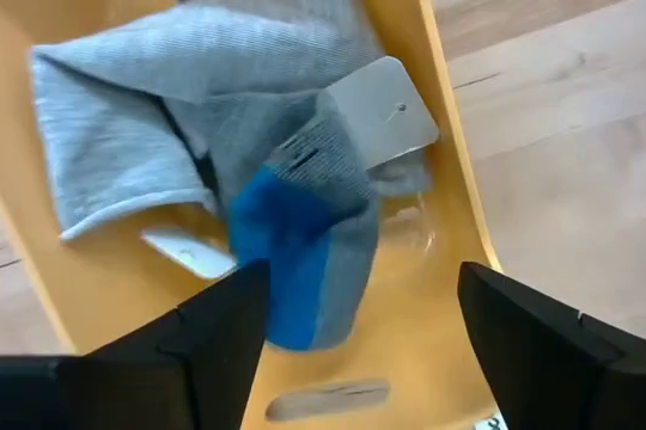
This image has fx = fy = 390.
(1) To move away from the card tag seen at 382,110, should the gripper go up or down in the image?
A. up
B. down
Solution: B
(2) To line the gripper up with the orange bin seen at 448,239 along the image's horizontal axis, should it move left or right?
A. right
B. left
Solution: A
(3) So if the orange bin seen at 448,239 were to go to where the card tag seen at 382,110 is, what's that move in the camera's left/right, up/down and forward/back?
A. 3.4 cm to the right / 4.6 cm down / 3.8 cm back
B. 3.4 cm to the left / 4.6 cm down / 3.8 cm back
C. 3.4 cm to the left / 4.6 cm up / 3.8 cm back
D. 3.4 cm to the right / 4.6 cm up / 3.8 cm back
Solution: C
